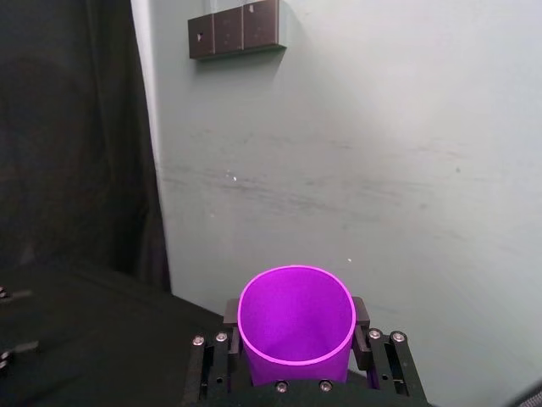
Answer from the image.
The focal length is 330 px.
Find the distance between the spot at column 126, row 359 and the purple cup at column 296, row 340. (Unit: inches)
15.1
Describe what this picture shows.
A bright purple cup sits between the black jaws of a gripper, in front of a scuffed light grey surface with a dark block near the top and black fabric to the left.
From the camera, how far is the purple cup at column 296, row 340 (inches)?
7.0
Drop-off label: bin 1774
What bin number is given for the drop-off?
Bin 1774
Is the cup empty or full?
The cup looks empty.
Let me know the depth of the spot at column 227, row 287. (Unit: inches)
37.8
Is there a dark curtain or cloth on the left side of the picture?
Yes, dark fabric hangs on the left side.
